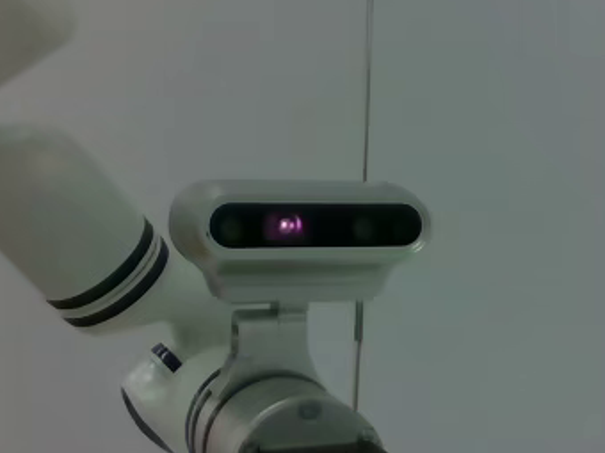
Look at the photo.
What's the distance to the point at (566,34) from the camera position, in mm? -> 727 millimeters or so.
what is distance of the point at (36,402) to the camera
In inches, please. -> Approximately 28.8 inches.
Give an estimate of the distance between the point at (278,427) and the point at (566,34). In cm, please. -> I'd say 44.5 centimeters.
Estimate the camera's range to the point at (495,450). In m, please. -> That's 0.755 meters.
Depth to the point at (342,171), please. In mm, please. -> Maybe 727 millimeters.
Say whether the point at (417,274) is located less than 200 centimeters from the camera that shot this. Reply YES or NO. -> YES.
